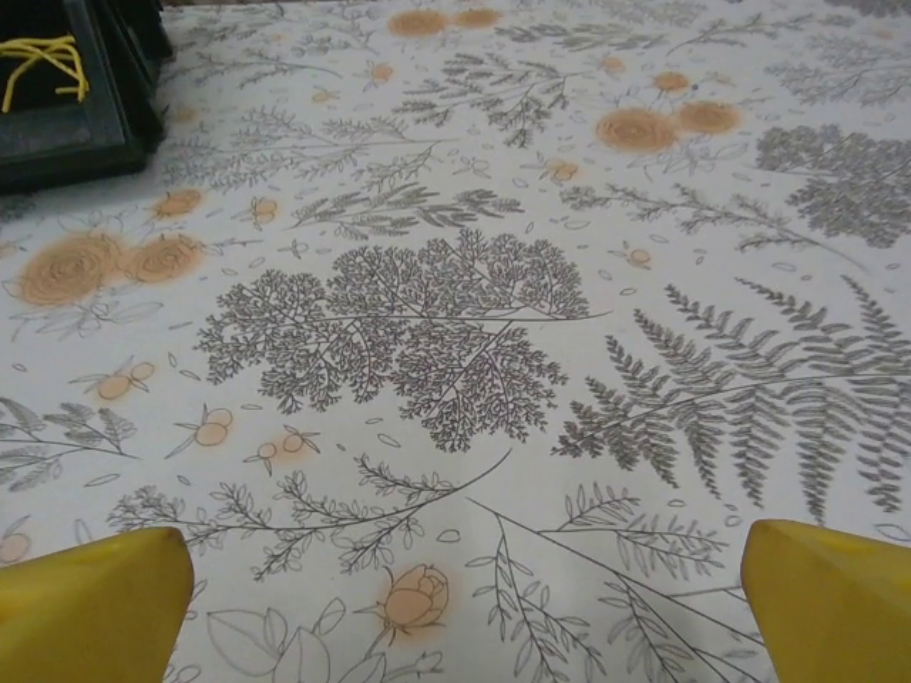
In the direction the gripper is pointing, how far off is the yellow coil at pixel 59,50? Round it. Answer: 28 centimeters from the fingertips.
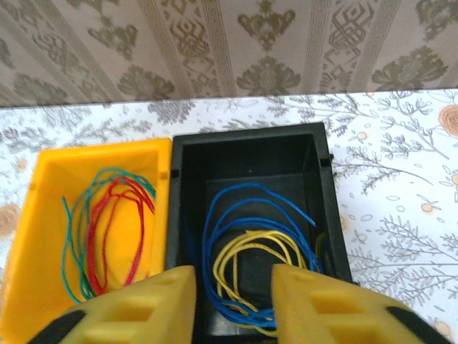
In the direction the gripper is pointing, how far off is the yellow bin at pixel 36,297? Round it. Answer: 7 centimeters from the fingertips.
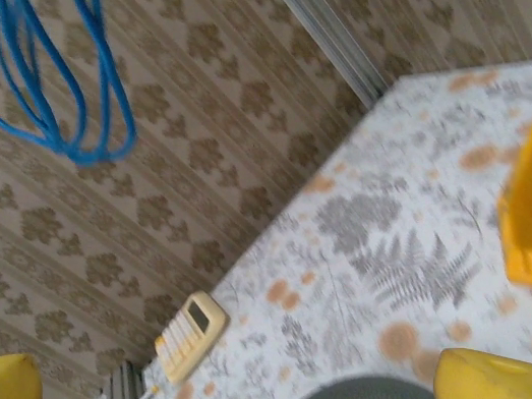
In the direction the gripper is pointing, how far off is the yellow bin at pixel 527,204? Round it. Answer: 21 centimeters from the fingertips.
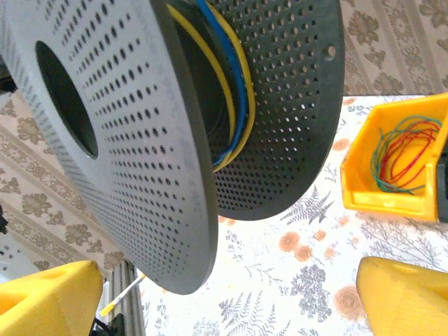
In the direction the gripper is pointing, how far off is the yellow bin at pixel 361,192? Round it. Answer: 27 centimeters from the fingertips.
